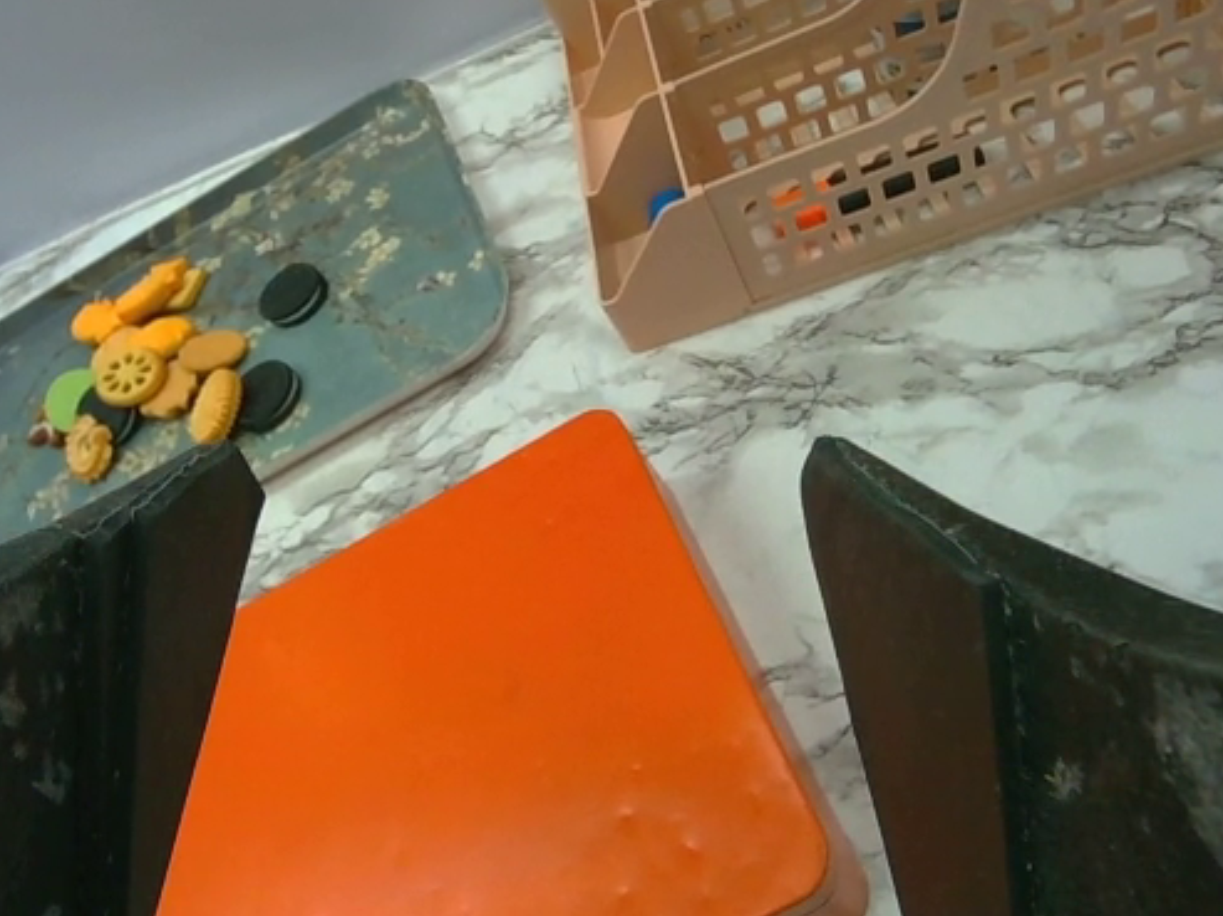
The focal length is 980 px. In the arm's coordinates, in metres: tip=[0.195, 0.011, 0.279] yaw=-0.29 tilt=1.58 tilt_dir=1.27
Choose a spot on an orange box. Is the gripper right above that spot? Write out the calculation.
Orange box: at (489, 716)
Going straight down, the gripper lands at: (819, 805)
Offset right in the image ≈ -0.111 m
Offset up in the image ≈ 0.044 m
Image right, in the arm's axes = (cos(yaw), sin(yaw)) = (cos(-0.29), sin(-0.29)) = (0.958, -0.286)
Image up, in the arm's axes = (-sin(yaw), cos(yaw)) = (0.286, 0.958)
Move = offset right × image right + offset up × image up = -0.111 × (0.958, -0.286) + 0.044 × (0.286, 0.958) = (-0.094, 0.074) m
Goal = tip + move = (0.195, 0.011) + (-0.094, 0.074) = (0.101, 0.085) m
Distance to move = √((-0.094)² + 0.074²) = 0.120 m
Lined up (within 0.02 m)? 0.120 ≥ 0.02, so no
